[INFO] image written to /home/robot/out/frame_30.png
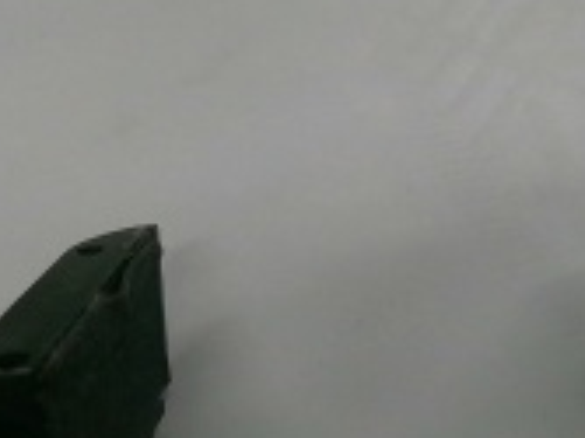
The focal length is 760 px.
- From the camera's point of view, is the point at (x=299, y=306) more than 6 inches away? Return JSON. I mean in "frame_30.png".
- {"estimate": false}
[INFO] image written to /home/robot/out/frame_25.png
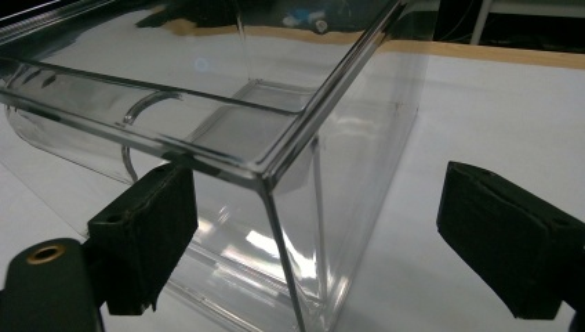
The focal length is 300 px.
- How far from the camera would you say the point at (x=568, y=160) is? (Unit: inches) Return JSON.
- {"estimate_in": 7.2}
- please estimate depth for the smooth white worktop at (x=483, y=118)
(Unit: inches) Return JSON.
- {"estimate_in": 8.6}
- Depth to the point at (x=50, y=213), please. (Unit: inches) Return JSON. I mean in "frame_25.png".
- {"estimate_in": 8.0}
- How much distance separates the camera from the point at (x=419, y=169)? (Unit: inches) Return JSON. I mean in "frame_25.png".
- {"estimate_in": 7.4}
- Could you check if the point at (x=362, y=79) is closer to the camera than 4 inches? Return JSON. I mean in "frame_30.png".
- {"estimate": false}
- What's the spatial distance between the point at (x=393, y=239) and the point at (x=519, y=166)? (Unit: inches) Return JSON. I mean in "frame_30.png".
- {"estimate_in": 1.0}
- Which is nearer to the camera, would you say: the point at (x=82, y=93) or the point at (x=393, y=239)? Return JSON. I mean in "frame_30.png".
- {"estimate": "point at (x=393, y=239)"}
